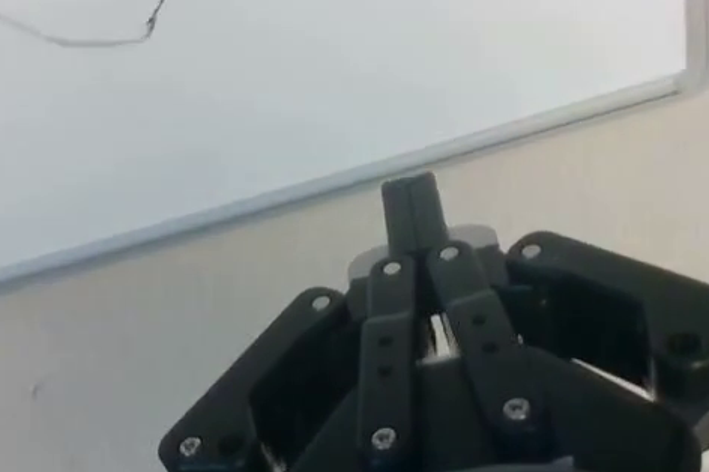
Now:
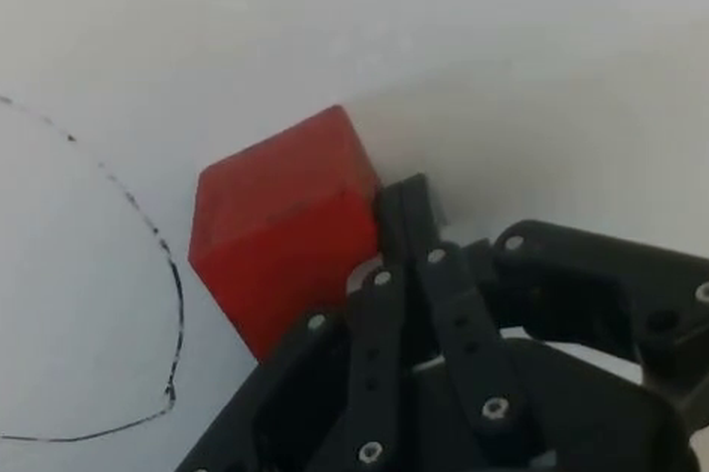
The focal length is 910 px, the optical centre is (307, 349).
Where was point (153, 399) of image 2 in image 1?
[137, 24]
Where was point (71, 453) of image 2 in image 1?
[55, 61]
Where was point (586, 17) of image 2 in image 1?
out of view
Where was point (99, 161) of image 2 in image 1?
out of view
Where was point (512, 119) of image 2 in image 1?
out of view
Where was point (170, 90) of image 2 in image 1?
out of view
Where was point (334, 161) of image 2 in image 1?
out of view
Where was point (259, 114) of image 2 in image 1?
out of view
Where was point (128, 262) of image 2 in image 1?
out of view
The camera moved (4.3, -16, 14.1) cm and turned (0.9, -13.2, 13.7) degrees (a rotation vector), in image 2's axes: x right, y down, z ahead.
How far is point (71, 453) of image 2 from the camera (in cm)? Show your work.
In image 1: (55, 61)
Lens distortion: small
Corrected for the turn = (55, 61) rotated by (-0.9, 13.2, -13.7) degrees = (214, 129)
Shift in y = 129 - 453 = -324 px
Pixels from centre = 129 - 349 = -220 px
Depth = (focal length * move down - pixels from centre * move ahead) / shift = (910 * (-16) - (-220) * 14.1) / (-324) = (-14560 - (-3102)) / (-324) = -11458 / (-324) = 35.4 cm
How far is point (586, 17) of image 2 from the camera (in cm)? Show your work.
In image 1: out of view, so can't triangulate
Depth: about 25.3 cm
